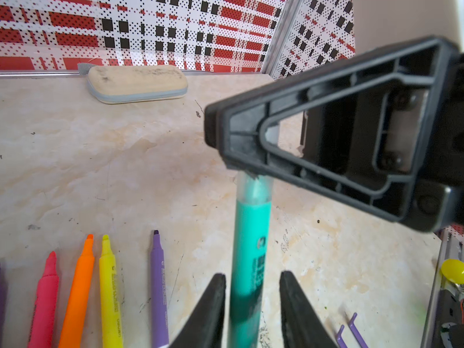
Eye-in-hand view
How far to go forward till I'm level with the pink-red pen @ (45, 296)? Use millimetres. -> about 54 millimetres
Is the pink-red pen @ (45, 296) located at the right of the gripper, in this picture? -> no
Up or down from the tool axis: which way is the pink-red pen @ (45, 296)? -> down
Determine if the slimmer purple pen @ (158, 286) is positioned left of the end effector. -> yes
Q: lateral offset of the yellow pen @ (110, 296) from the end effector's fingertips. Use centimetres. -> left: 14.7 centimetres
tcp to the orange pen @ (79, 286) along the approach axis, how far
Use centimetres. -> about 6.6 centimetres
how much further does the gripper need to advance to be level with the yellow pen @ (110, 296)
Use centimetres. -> about 6.5 centimetres
